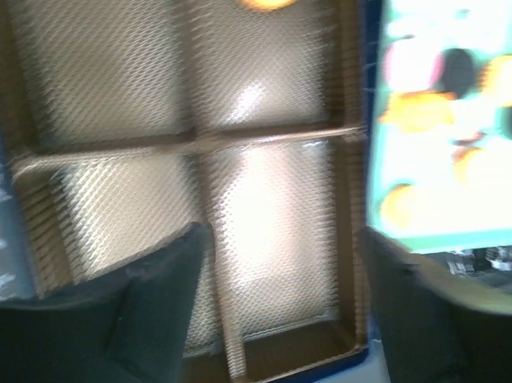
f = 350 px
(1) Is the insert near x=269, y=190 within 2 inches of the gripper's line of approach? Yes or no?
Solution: no
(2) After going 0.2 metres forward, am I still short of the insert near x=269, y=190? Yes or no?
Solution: no
